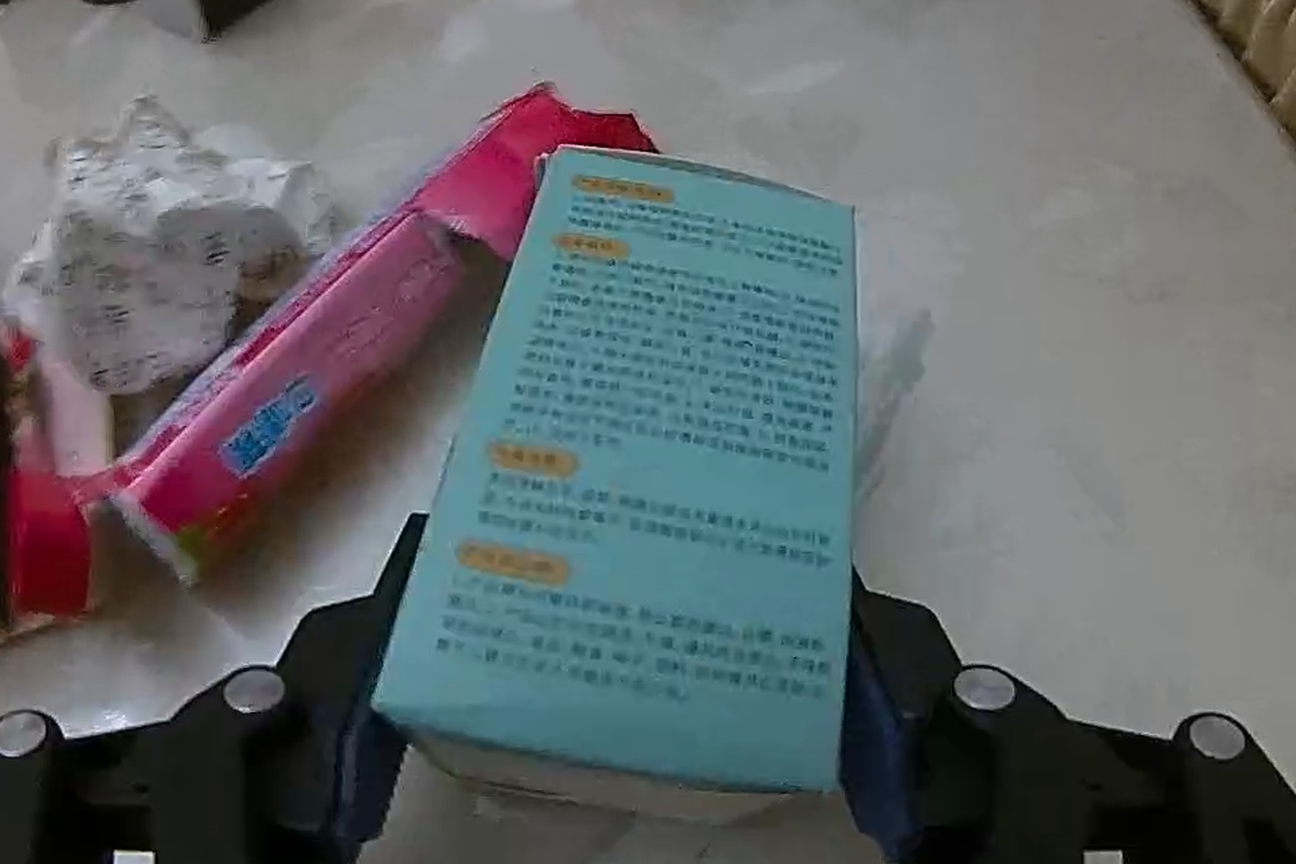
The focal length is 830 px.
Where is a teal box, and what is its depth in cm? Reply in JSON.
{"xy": [634, 573], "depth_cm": 8.5}
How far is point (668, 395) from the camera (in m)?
0.099
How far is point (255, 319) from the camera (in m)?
0.138
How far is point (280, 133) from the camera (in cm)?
20.6
